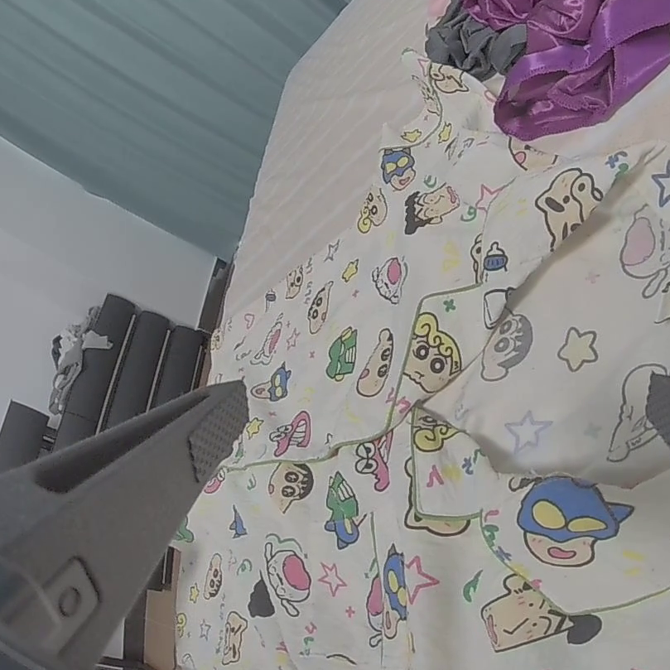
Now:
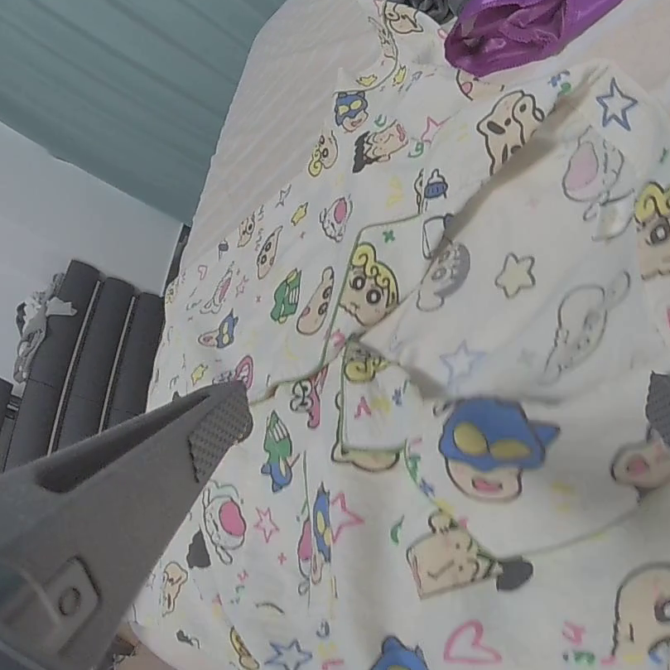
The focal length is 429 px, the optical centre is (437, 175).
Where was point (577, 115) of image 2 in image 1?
[633, 191]
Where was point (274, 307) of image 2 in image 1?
[330, 364]
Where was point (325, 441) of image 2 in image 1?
[395, 505]
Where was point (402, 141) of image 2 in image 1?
[453, 203]
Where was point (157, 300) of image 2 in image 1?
[193, 335]
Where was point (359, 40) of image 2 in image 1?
[399, 90]
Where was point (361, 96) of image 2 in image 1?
[407, 153]
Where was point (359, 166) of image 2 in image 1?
[411, 227]
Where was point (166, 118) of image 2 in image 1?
[199, 154]
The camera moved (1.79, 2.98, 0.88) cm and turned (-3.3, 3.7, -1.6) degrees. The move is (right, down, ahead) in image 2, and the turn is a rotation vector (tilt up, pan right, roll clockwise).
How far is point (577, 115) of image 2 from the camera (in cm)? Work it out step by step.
Match in image 1: (633, 191)
Lens distortion: too large to triangulate
Estimated depth: about 20.6 cm
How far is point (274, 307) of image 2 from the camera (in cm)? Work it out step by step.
Match in image 1: (330, 364)
Lens distortion: too large to triangulate
Estimated depth: about 34.3 cm
